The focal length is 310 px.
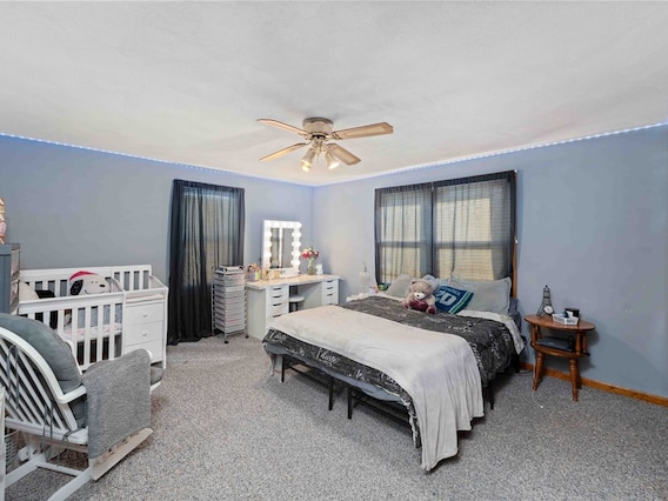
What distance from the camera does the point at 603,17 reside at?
54.7 inches

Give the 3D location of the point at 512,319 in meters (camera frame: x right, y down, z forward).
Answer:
(1.85, 0.71, 3.18)

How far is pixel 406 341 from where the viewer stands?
2299 millimetres

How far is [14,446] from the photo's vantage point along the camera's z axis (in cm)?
196

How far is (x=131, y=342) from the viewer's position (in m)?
3.21

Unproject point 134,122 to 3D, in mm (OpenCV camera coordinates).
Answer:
(-1765, -1129, 2717)

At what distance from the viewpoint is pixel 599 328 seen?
2.96 m

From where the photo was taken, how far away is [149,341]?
3339 millimetres

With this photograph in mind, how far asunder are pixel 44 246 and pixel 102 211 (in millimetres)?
670

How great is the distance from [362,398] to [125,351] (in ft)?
8.13

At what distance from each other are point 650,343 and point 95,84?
190 inches

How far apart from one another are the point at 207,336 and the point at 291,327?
2.14m

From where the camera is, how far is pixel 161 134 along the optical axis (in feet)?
9.85

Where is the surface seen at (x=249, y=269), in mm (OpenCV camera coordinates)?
(-1320, 306, 4816)

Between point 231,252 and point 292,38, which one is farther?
point 231,252

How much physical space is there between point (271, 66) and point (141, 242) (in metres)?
3.21

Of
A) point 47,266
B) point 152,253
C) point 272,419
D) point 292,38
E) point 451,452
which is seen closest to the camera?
point 292,38

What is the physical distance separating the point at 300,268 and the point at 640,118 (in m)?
4.71

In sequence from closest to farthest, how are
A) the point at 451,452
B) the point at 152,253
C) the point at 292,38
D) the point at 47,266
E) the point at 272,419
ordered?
1. the point at 292,38
2. the point at 451,452
3. the point at 272,419
4. the point at 47,266
5. the point at 152,253

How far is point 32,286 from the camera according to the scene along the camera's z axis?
126 inches

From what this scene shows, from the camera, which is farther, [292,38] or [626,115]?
[626,115]

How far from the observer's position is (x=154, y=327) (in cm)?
337

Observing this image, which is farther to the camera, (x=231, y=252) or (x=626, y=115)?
(x=231, y=252)
